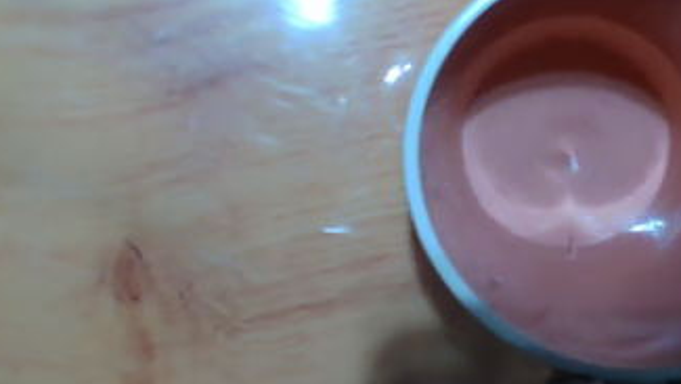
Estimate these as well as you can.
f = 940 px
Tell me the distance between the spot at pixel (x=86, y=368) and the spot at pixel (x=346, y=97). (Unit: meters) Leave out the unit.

0.106

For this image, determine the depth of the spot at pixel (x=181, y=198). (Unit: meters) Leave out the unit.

0.279

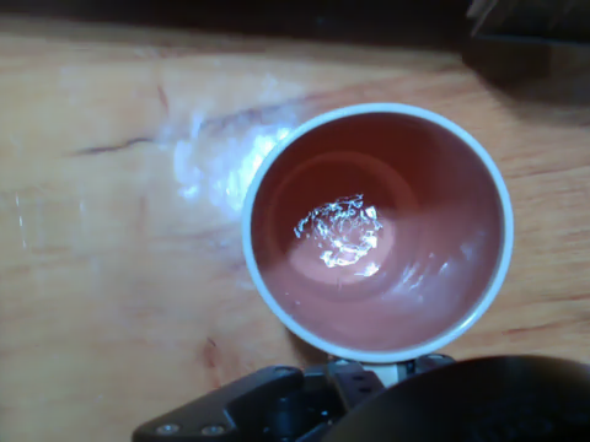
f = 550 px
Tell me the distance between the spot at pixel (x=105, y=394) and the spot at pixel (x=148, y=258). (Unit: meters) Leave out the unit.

0.087

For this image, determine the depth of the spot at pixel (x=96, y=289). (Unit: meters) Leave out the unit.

0.346

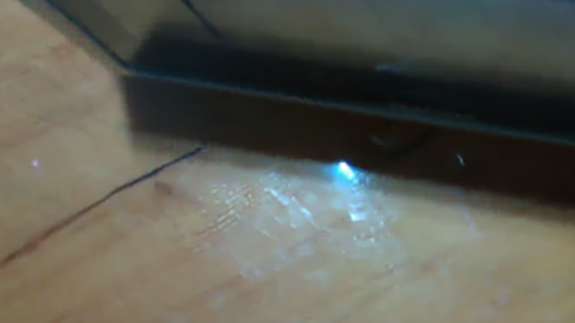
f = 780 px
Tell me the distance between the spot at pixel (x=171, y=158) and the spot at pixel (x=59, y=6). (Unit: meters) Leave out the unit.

0.144

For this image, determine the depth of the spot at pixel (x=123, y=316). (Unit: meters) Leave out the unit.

0.479

